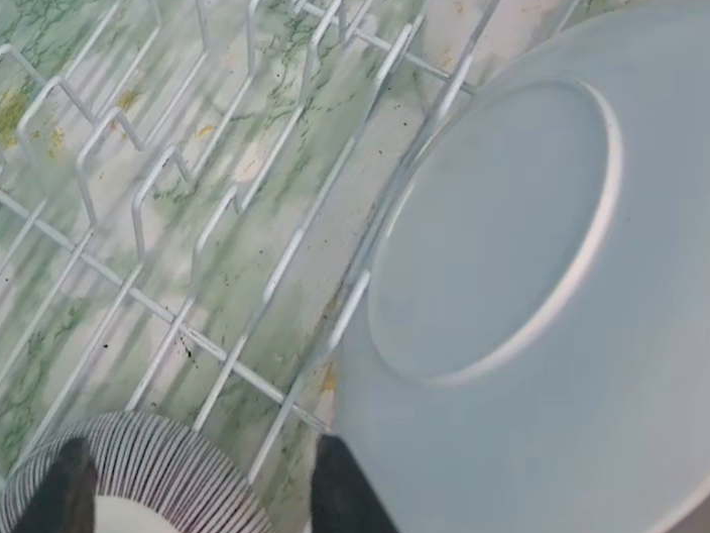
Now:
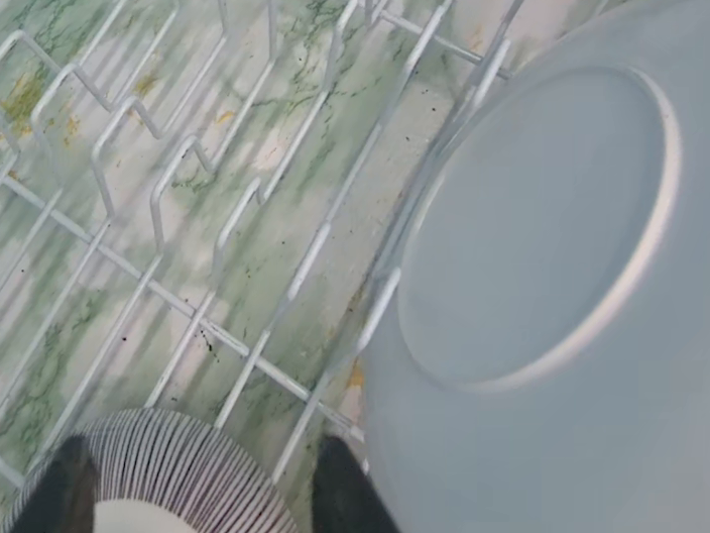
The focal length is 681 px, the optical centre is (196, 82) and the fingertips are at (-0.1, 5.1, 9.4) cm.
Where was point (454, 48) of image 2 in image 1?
[424, 66]
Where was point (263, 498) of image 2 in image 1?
[238, 496]
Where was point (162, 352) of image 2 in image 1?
[142, 359]
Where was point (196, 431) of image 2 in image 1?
[174, 432]
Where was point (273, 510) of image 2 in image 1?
[248, 508]
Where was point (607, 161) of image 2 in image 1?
[558, 168]
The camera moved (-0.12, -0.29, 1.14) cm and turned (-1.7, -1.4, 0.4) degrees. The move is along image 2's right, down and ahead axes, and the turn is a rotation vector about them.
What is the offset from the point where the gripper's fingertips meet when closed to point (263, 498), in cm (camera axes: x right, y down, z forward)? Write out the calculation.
Match in image 1: (238, 496)
Lens distortion: small
Without the rotation = (238, 496) rotated by (1.7, 1.4, -0.4) degrees = (257, 469)
Parallax in y = 469 - 498 = -29 px
Pixels from centre = 469 - 82 = 387 px
Depth = (focal length * move down - pixels from centre * move ahead) / parallax = (681 * (-0.29) - 387 * 1.14) / (-29) = (-197.49 - 441.18) / (-29) = -638.67 / (-29) = 22.0 cm
Right of the camera ~ 2.2 cm
Down from the camera ~ 12.6 cm
From the fingertips = (right, down, depth) - fingertips = (2.2, 12.6, 22.0) - (-0.1, 5.1, 9.4) = (2.3, 7.5, 12.6) cm
Between the fingers? no
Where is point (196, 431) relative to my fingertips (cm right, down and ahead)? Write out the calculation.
Match in image 1: (174, 432)
Lens distortion: small
Without the rotation = (174, 432) rotated by (1.7, 1.4, -0.4) degrees = (193, 407)
Parallax in y = 407 - 431 = -24 px
Pixels from centre = 407 - 82 = 325 px
Depth = (focal length * move down - pixels from centre * move ahead) / parallax = (681 * (-0.29) - 325 * 1.14) / (-24) = (-197.49 - 370.5) / (-24) = -567.99 / (-24) = 23.7 cm
Right of the camera ~ 0.0 cm
Down from the camera ~ 11.4 cm
From the fingertips = (right, down, depth) - fingertips = (0.0, 11.4, 23.7) - (-0.1, 5.1, 9.4) = (0.1, 6.3, 14.3) cm
Between the fingers? no
